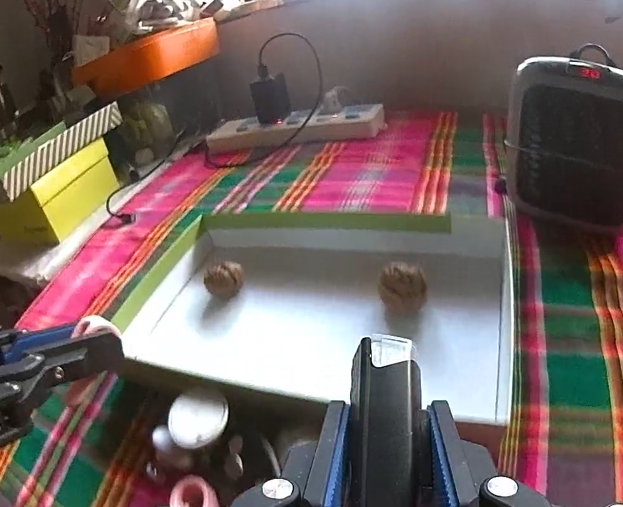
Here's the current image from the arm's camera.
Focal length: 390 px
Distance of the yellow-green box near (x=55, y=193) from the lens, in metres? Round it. 0.47
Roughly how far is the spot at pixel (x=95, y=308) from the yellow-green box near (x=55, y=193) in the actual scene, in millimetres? 259
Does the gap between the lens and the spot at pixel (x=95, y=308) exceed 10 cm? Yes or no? yes
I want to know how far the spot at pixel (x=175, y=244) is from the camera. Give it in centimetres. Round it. 30
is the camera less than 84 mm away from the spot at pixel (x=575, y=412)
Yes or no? no
